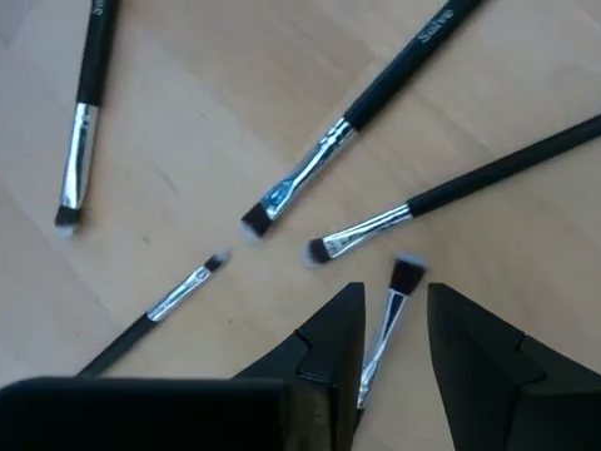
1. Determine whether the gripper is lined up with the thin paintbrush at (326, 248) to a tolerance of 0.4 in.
No.
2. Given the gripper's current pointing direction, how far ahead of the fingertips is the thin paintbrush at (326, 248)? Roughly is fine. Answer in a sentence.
Only counting the approach direction, the thin paintbrush at (326, 248) is forward of the fingertip plane by 3 cm.
